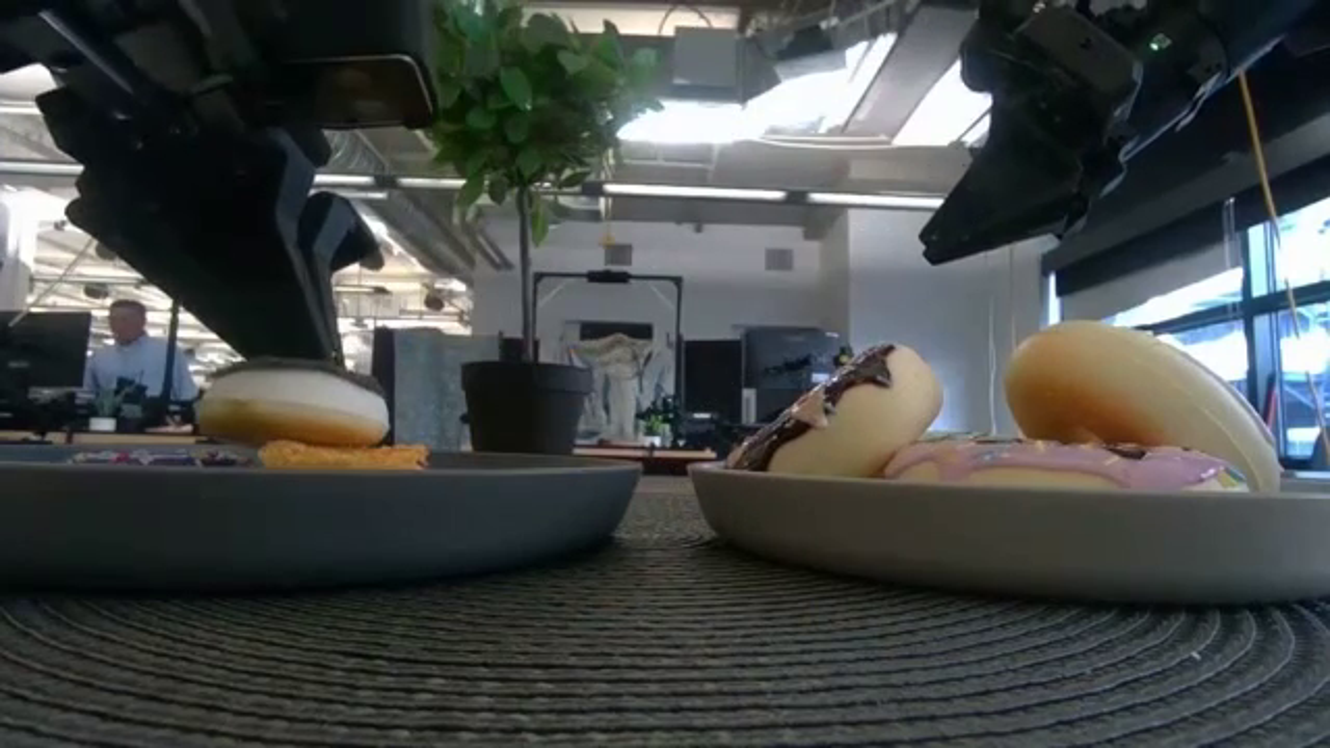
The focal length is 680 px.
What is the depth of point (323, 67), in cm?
21.8
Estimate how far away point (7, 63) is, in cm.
15.8
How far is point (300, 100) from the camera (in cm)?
23.3
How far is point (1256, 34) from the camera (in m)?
0.32
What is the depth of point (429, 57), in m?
0.24
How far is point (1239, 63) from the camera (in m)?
0.33
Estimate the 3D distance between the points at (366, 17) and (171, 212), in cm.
8.3
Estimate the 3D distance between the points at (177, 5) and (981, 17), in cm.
37.1
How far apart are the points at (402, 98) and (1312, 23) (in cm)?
42.6
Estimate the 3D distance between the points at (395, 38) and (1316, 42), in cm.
43.1
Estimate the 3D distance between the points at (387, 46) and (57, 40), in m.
0.08
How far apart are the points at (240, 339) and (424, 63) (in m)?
0.11
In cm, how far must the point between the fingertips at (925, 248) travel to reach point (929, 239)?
1.8
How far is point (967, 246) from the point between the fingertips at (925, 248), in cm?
2.6
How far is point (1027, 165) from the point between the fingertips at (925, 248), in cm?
6.5
